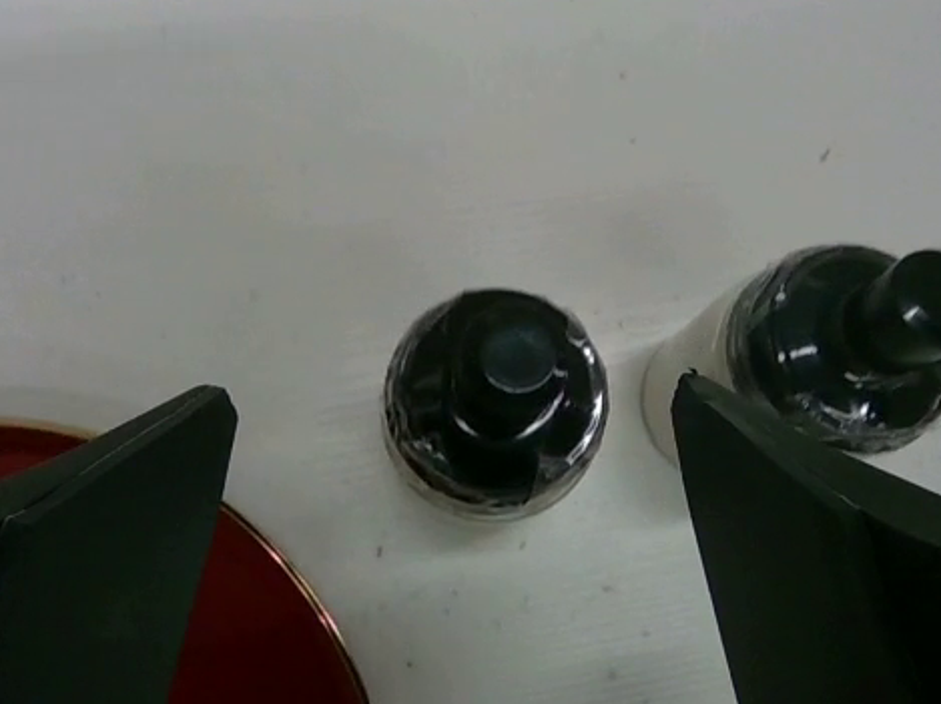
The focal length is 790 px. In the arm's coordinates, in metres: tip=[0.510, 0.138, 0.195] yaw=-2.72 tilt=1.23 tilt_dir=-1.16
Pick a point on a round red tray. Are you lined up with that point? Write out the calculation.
Round red tray: at (265, 696)
Where the gripper would land if it went straight down: (452, 443)
Error right in the picture ≈ -0.065 m
Error up in the picture ≈ -0.067 m
Picture right, in the arm's axes = (cos(yaw), sin(yaw)) = (cos(-2.72), sin(-2.72)) = (-0.912, -0.409)
Picture up, in the arm's axes = (-sin(yaw), cos(yaw)) = (0.409, -0.912)
Move = error right * picture right + error up * picture up = -0.065 * (-0.912, -0.409) + (-0.067) * (0.409, -0.912) = (0.032, 0.088) m
Goal = tip + move = (0.510, 0.138) + (0.032, 0.088) = (0.542, 0.226) m
Length of the move = sqrt(0.032^2 + 0.088^2) = 0.094 m
Lined up (within 0.02 m)? 0.094 >= 0.02, so no
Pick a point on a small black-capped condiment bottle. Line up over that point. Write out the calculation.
Small black-capped condiment bottle: at (498, 380)
Where the gripper would land if it went straight down: (452, 443)
Error right in the picture ≈ 0.010 m
Error up in the picture ≈ 0.008 m
Picture right, in the arm's axes = (cos(yaw), sin(yaw)) = (cos(-2.72), sin(-2.72)) = (-0.912, -0.409)
Picture up, in the arm's axes = (-sin(yaw), cos(yaw)) = (0.409, -0.912)
Move = error right * picture right + error up * picture up = 0.010 * (-0.912, -0.409) + 0.008 * (0.409, -0.912) = (-0.006, -0.011) m
Goal = tip + move = (0.510, 0.138) + (-0.006, -0.011) = (0.504, 0.127) m
Length of the move = sqrt((-0.006)^2 + (-0.011)^2) = 0.013 m
Lined up before the move (within 0.02 m)? 0.013 < 0.02, so yes
